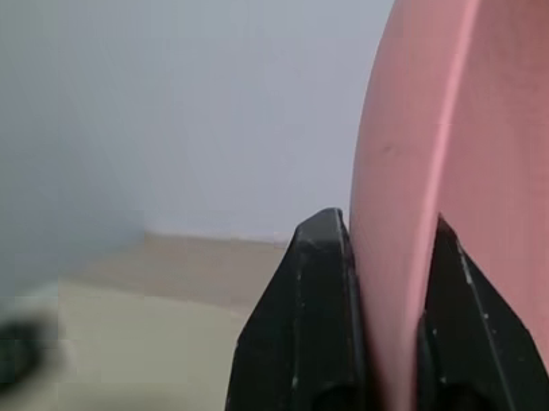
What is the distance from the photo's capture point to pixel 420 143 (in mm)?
62

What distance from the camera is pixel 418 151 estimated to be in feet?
0.20

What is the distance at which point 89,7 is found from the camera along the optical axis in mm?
841

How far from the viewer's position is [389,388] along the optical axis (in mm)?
62

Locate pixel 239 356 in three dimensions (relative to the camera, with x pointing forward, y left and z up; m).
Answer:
(0.062, 0.004, -0.017)

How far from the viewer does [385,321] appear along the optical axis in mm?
64

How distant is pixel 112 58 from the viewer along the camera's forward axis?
2.784 ft

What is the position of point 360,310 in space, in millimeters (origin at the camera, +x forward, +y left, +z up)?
(67, -11, -13)

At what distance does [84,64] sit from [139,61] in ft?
0.37

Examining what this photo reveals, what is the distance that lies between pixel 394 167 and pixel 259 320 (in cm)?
2.5

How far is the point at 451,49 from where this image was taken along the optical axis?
0.203ft

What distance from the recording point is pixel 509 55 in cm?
16.2

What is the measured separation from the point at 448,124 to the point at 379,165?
1.1 centimetres

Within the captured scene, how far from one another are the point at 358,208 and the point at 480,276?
0.060 feet

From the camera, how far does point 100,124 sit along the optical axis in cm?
90.5

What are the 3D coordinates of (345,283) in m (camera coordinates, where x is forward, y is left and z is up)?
(0.066, -0.009, -0.010)
